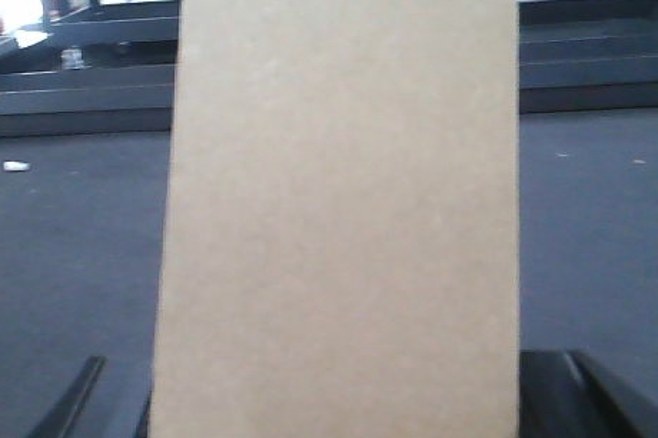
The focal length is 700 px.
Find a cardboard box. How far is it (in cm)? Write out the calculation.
Position in the image: (335, 245)
Endpoints: (165, 230), (518, 230)
Size in the image = 518 − 165 = 353 px
Physical size ≈ 4.8 cm
Depth = focal length × physical size / size in the image = 700 × 4.8 / 353 = 9.5 cm
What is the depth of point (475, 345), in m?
0.093
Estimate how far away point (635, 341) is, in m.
0.600
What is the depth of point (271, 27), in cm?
9.8
